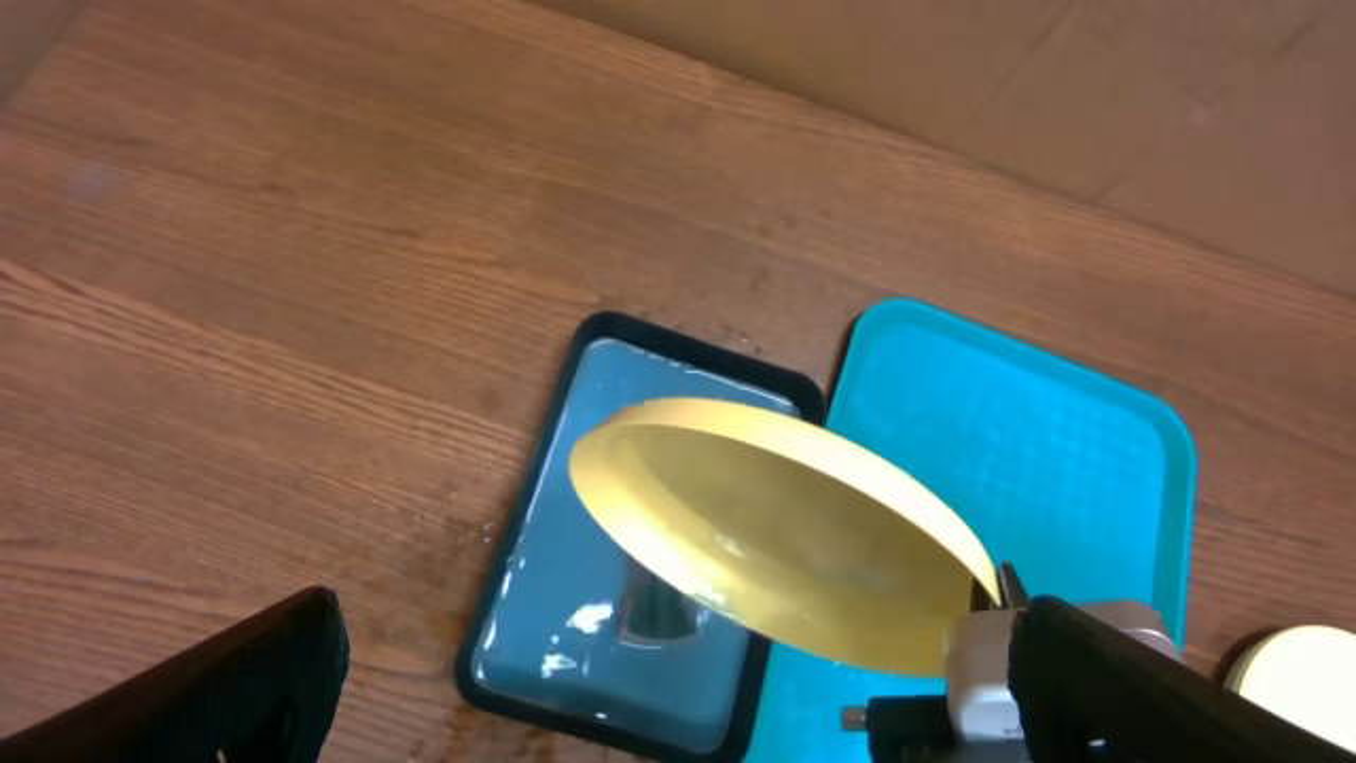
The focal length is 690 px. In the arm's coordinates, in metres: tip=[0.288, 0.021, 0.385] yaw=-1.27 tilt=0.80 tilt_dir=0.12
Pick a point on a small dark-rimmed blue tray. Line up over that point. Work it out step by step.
Small dark-rimmed blue tray: pixel (556, 573)
Going straight down, the gripper lands at: (573, 617)
Gap right in the image ≈ -0.014 m
Gap up in the image ≈ 0.028 m
Image right, in the arm's axes = (cos(yaw), sin(yaw)) = (cos(-1.27), sin(-1.27)) = (0.296, -0.955)
Image up, in the arm's axes = (-sin(yaw), cos(yaw)) = (0.955, 0.296)
Move = gap right × image right + gap up × image up = -0.014 × (0.296, -0.955) + 0.028 × (0.955, 0.296) = (0.023, 0.022) m
Target = tip + move = (0.288, 0.021) + (0.023, 0.022) = (0.311, 0.043) m
Distance to move = √(0.023² + 0.022²) = 0.032 m
Lined up before moving (within 0.02 m)? 0.032 ≥ 0.02, so no
